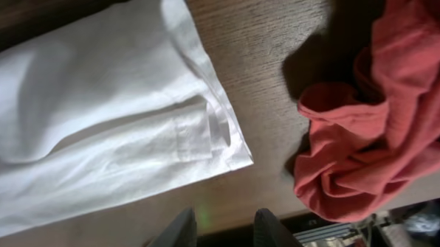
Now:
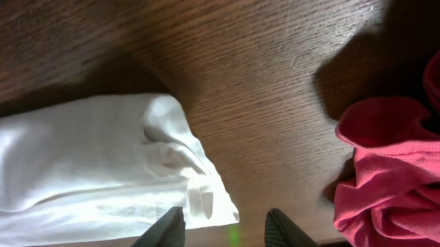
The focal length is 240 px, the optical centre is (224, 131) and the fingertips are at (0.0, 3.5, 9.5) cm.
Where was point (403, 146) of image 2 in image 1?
[341, 110]
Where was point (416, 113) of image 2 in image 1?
[349, 91]
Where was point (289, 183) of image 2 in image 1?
[260, 156]
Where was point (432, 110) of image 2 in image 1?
[359, 90]
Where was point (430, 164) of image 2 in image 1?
[358, 126]
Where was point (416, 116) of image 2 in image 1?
[349, 92]
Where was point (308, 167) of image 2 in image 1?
[275, 140]
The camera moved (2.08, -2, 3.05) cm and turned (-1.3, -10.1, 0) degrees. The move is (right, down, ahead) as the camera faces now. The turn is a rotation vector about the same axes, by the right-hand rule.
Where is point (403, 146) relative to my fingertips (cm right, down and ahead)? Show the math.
In image 1: (341, 110)
Lens distortion: small
With the camera's turn undone = (341, 110) rotated by (1.3, 10.1, 0) degrees = (399, 102)
Parallax in y = 102 - 146 = -44 px
Pixels from centre = 102 - 131 = -29 px
Depth = (focal length * move down - pixels from centre * move ahead) / parallax = (240 * (-2) - (-29) * 3.05) / (-44) = (-480 - (-88.45)) / (-44) = -391.55 / (-44) = 8.9 cm
Right of the camera = (x - centre x) * depth / focal length = (403 - 224) * 8.9 / 240 = 6.6 cm
Down from the camera = (y - centre y) * depth / focal length = (146 - 131) * 8.9 / 240 = 0.6 cm
From the fingertips = (right, down, depth) - fingertips = (6.6, 0.6, 8.9) - (0.0, 3.5, 9.5) = (6.6, -2.9, -0.6) cm
Between the fingers? no
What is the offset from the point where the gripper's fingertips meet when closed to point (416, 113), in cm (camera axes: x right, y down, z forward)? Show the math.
In image 1: (349, 91)
Lens distortion: small
With the camera's turn undone = (349, 91) rotated by (1.3, 10.1, 0) degrees = (410, 80)
Parallax in y = 80 - 113 = -33 px
Pixels from centre = 80 - 131 = -51 px
Depth = (focal length * move down - pixels from centre * move ahead) / parallax = (240 * (-2) - (-51) * 3.05) / (-33) = (-480 - (-155.55)) / (-33) = -324.45 / (-33) = 9.8 cm
Right of the camera = (x - centre x) * depth / focal length = (416 - 224) * 9.8 / 240 = 7.8 cm
Down from the camera = (y - centre y) * depth / focal length = (113 - 131) * 9.8 / 240 = -0.7 cm
From the fingertips = (right, down, depth) - fingertips = (7.8, -0.7, 9.8) - (0.0, 3.5, 9.5) = (7.8, -4.2, 0.3) cm
Between the fingers? no
